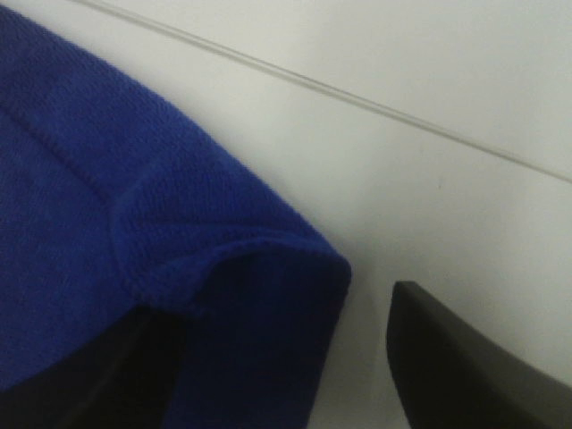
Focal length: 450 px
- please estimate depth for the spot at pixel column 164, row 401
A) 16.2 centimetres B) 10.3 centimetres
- B
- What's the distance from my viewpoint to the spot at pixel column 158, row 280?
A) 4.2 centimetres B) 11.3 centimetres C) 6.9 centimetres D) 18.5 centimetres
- B
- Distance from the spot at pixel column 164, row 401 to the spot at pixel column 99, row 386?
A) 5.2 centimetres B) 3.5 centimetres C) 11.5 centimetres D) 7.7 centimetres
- B
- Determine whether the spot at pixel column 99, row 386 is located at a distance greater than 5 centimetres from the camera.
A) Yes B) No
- A
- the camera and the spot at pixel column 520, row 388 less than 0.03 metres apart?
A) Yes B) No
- B
